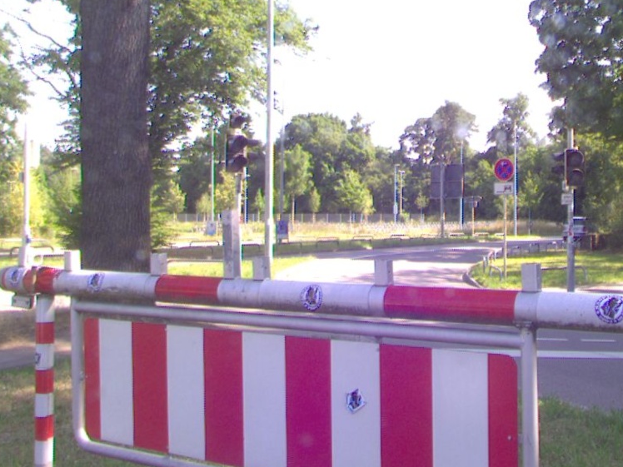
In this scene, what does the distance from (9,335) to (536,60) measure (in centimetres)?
3470

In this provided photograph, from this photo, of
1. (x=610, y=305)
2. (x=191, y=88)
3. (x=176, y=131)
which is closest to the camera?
(x=610, y=305)

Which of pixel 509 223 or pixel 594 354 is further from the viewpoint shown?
pixel 509 223

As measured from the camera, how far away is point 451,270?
1047 inches

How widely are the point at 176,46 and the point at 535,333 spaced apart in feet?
70.2

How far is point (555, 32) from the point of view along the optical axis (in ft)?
111

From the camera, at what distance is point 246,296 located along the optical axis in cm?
1598

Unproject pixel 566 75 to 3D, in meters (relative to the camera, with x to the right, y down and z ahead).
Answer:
(11.64, -6.93, 36.00)

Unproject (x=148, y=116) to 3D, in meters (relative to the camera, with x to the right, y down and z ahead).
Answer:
(-2.12, -1.50, 11.07)

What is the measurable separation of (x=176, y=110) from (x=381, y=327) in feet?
70.3

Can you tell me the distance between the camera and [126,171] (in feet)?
35.2

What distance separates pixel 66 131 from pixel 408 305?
19.6 metres

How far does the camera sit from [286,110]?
114ft

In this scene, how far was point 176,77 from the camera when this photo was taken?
92.5 feet

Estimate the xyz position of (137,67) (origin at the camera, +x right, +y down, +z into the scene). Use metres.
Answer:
(-2.20, -2.07, 10.76)

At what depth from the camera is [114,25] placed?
34.5ft

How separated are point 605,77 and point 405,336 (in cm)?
3467

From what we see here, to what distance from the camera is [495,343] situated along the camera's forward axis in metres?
10.6

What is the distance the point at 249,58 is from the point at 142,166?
61.9 feet

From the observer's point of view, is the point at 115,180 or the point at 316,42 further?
the point at 316,42

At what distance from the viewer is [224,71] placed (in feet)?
97.8

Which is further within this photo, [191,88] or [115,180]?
[191,88]

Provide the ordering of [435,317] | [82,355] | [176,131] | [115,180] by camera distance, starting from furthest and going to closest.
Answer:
1. [176,131]
2. [435,317]
3. [115,180]
4. [82,355]
